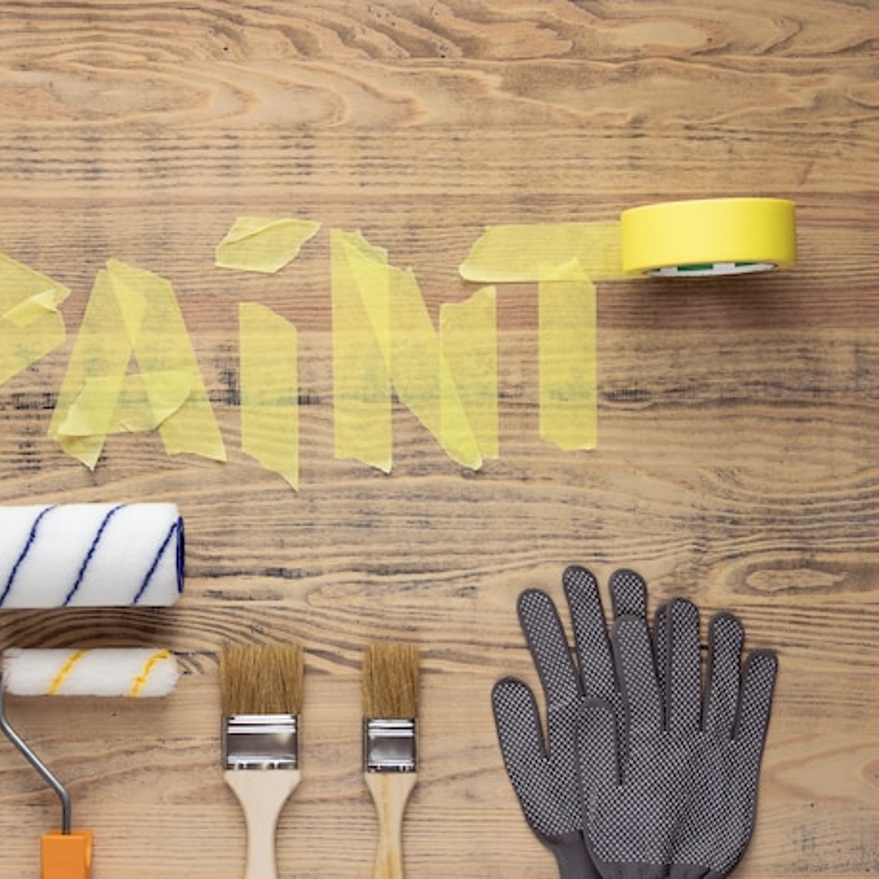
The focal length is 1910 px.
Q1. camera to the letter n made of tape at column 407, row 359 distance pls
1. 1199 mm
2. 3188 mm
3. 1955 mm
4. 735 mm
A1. 1.

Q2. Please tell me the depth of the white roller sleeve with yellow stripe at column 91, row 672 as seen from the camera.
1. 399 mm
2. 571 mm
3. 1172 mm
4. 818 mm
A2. 3.

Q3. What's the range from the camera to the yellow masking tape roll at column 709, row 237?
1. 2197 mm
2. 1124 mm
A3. 2.

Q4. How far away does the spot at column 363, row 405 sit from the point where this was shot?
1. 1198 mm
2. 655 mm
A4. 1.

